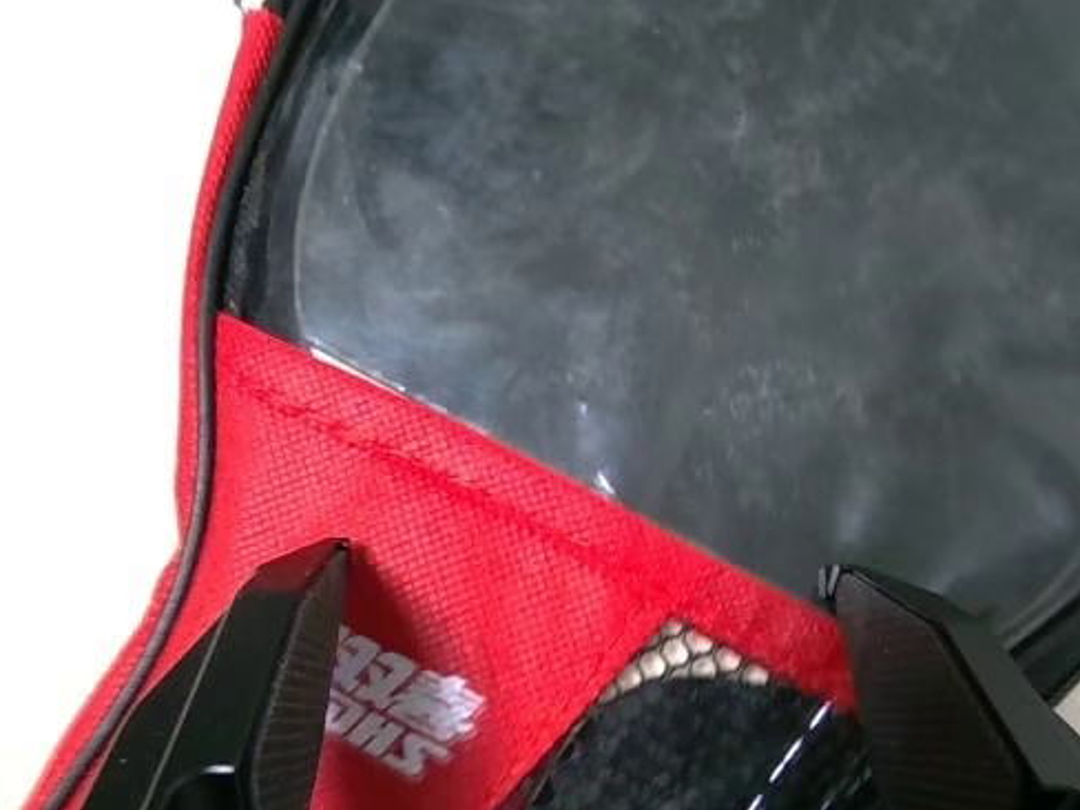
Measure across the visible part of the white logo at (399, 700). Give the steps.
True size ~ 1.5 cm
Edge pixels: (376, 757), (415, 665)
Size in pixels = sqrt((415 - 376)**2 + (757 - 665)**2) = 100 px
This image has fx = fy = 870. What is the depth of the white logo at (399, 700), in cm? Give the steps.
Depth = focal length * true size / size in pixels = 870 * 1.5 / 100 = 13.1 cm
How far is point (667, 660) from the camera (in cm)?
13.1
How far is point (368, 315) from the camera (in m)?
0.15
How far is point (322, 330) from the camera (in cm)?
14.7
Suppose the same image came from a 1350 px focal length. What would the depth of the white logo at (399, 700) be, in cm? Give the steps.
Depth = focal length * true size / size in pixels = 1350 * 1.5 / 100 = 20.2 cm
